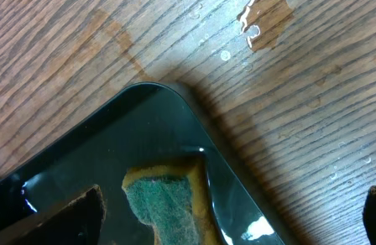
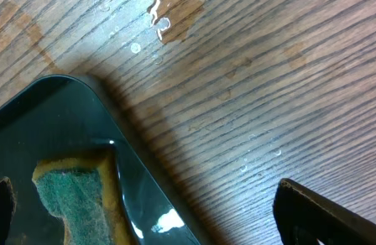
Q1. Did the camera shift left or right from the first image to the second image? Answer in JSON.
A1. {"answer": "right"}

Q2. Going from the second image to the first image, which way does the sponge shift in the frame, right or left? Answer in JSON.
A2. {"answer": "right"}

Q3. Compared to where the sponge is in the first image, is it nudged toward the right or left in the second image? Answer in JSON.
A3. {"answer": "left"}

